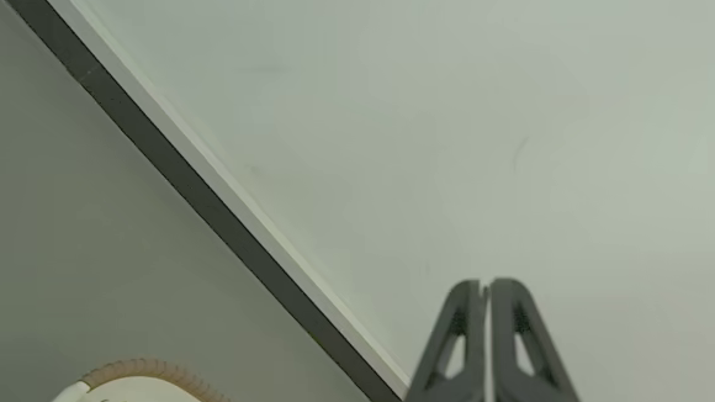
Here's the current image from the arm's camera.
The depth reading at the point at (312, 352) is 78.1 cm.
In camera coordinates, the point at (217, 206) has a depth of 73.9 cm.
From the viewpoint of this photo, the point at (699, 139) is 54.1 cm away.
